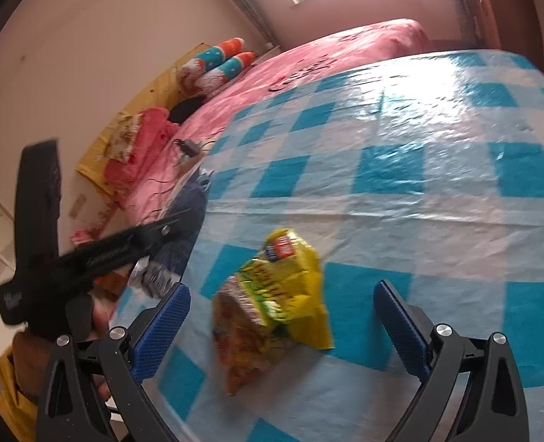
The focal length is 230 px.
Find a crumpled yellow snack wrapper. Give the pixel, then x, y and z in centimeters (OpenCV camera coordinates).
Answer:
[274,301], at (0.1, 4.2, 11.4)

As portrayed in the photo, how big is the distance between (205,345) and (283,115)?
1.077 ft

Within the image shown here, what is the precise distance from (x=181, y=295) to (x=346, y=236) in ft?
0.356

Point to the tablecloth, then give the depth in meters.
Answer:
(430,160), 0.137 meters

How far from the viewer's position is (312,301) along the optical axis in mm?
109

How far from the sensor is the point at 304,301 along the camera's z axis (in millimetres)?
109

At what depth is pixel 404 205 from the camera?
0.436 feet

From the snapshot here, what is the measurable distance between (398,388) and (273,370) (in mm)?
75

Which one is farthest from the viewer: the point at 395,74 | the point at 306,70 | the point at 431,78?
the point at 306,70

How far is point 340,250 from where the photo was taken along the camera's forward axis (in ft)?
0.473

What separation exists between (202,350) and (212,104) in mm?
1703

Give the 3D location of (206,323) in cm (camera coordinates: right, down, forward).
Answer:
(-5.6, 8.6, 17.4)

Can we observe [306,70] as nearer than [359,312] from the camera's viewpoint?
No

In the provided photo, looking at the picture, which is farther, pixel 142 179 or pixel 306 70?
pixel 142 179

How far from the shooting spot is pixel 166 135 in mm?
1597

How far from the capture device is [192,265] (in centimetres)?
23.4

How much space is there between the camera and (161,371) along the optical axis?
0.550ft

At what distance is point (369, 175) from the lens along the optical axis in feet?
0.543

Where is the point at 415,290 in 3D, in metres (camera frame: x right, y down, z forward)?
(0.076, 0.037, 0.100)
